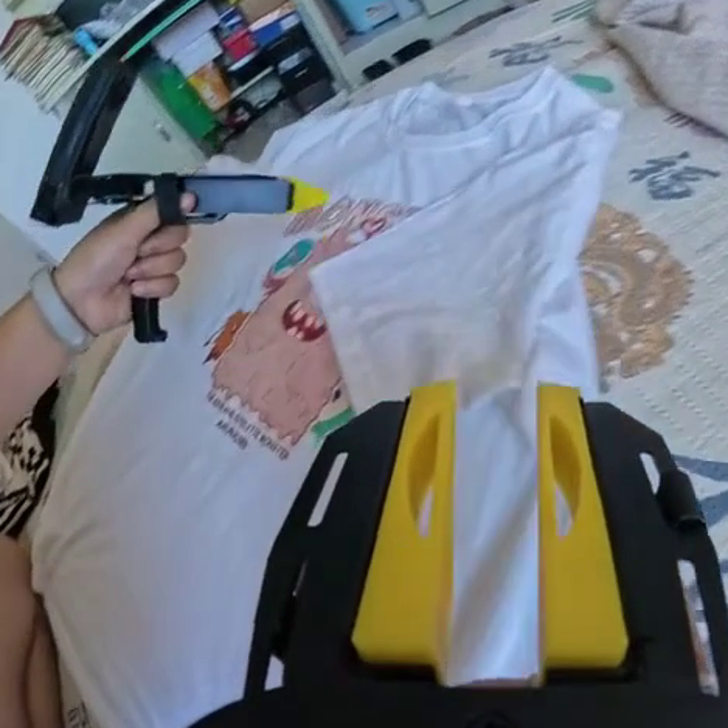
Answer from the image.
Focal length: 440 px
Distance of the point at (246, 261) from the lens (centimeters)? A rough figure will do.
40
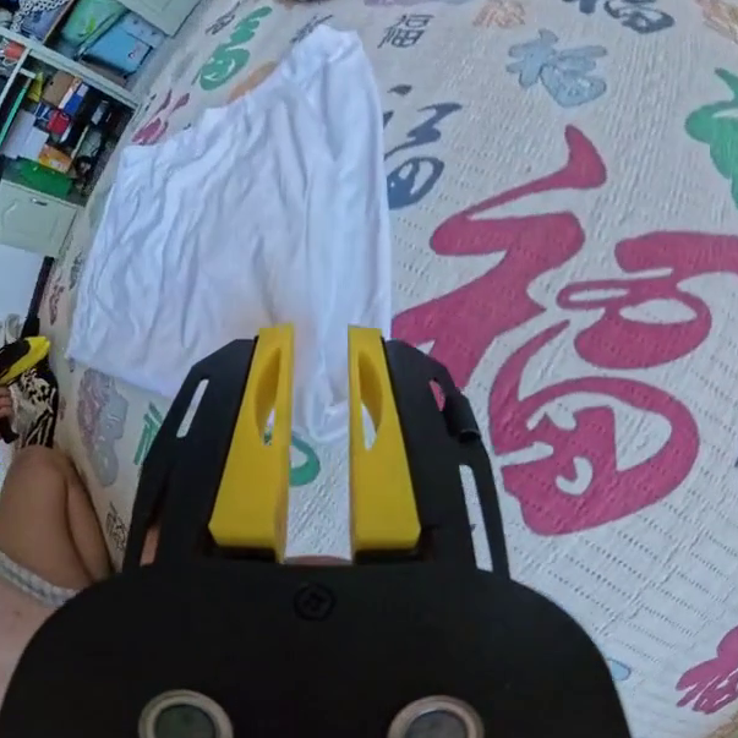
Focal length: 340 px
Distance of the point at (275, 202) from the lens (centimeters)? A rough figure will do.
25
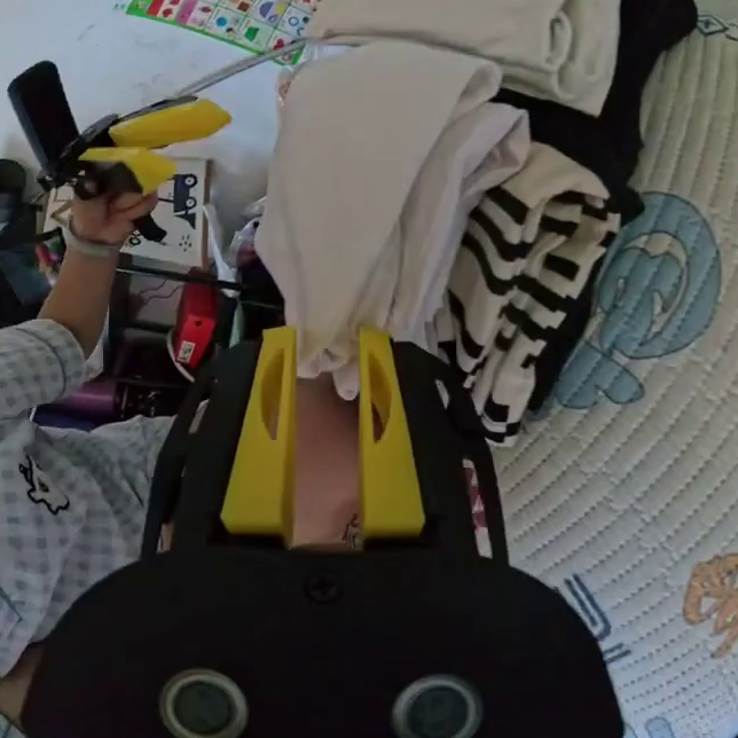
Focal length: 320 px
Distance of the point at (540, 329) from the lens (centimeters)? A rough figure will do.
15
